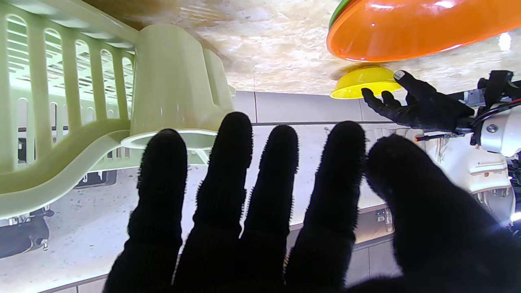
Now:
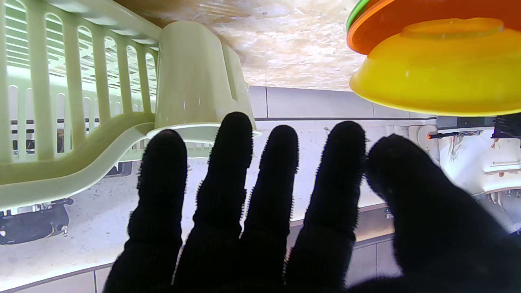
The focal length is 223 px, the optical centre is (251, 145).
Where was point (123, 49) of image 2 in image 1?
[96, 53]
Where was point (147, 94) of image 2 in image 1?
[123, 100]
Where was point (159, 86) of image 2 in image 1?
[135, 91]
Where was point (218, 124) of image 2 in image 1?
[197, 130]
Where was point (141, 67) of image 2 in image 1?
[117, 72]
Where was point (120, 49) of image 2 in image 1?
[93, 52]
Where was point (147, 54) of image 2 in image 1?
[124, 59]
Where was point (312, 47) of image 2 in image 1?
[298, 52]
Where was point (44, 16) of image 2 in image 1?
[5, 18]
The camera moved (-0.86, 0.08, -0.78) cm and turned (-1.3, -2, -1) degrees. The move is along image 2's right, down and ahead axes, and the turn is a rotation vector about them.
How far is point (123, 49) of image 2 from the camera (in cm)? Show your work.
Same point in image 1: (96, 53)
Lens distortion: small
Without the rotation = (96, 53) rotated by (1.3, 2, 1) degrees = (107, 47)
Parallax in x = 107 - 123 = -16 px
Pixels from centre = 107 - 251 = -144 px
Depth = (focal length · move right - pixels from centre · move ahead) / parallax = (223 · (-0.86) - (-144) · (-0.78)) / (-16) = (-191.78 - 112.32) / (-16) = -304.1 / (-16) = 19.0 cm
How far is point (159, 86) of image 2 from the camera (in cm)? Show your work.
Same point in image 1: (135, 91)
Lens distortion: small
Without the rotation = (135, 91) rotated by (1.3, 2, 1) degrees = (145, 85)
Parallax in x = 145 - 159 = -14 px
Pixels from centre = 145 - 251 = -106 px
Depth = (focal length · move right - pixels from centre · move ahead) / parallax = (223 · (-0.86) - (-106) · (-0.78)) / (-14) = (-191.78 - 82.68) / (-14) = -274.46 / (-14) = 19.6 cm
